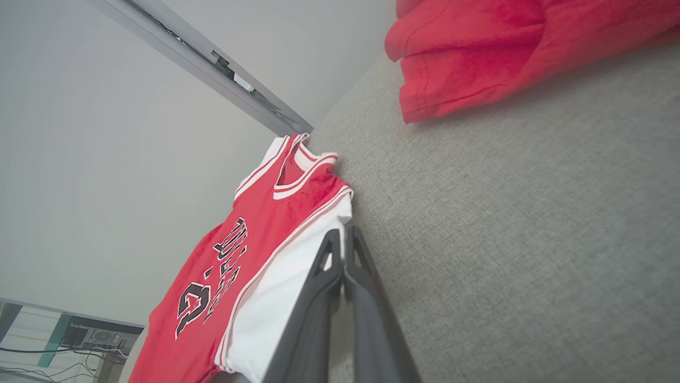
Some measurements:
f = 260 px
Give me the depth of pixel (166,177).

Its depth is about 60.8 centimetres.

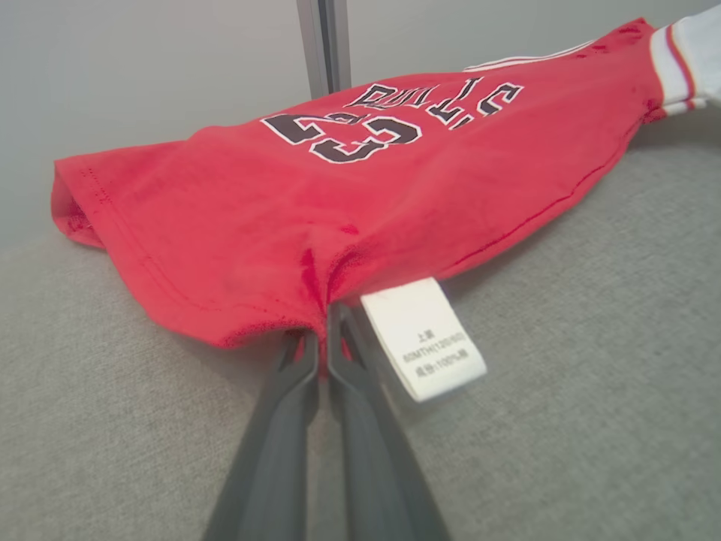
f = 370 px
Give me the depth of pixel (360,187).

Its depth is about 17.1 centimetres.

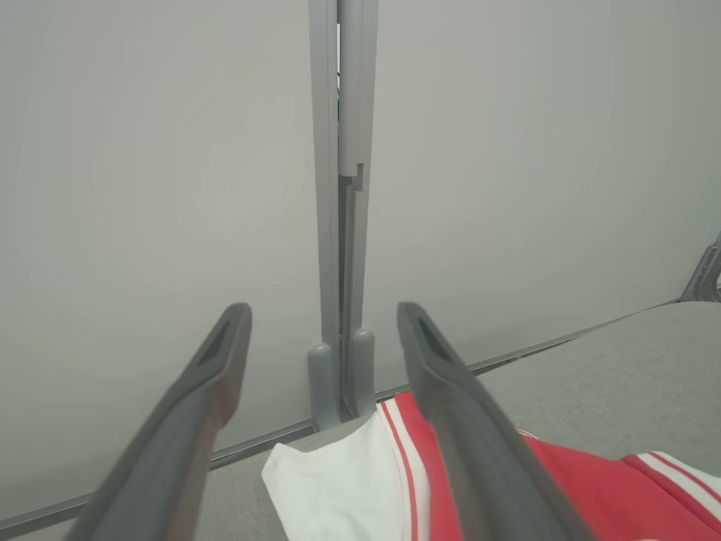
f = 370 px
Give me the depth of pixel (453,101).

Its depth is about 42.9 centimetres.

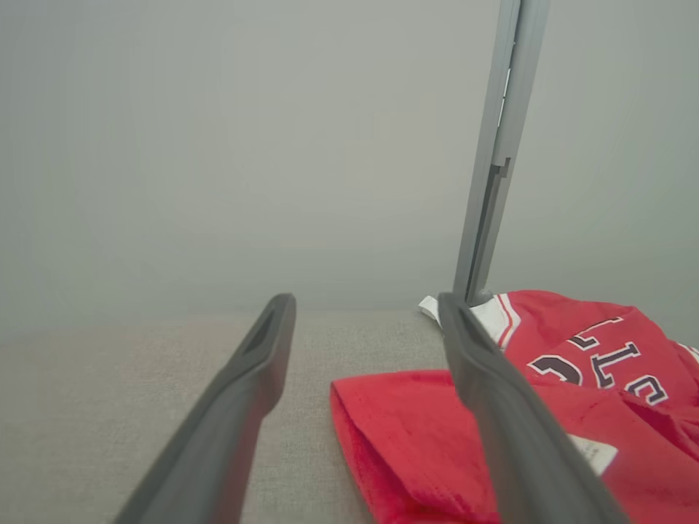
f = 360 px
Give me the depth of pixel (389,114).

Its depth is about 51.4 centimetres.

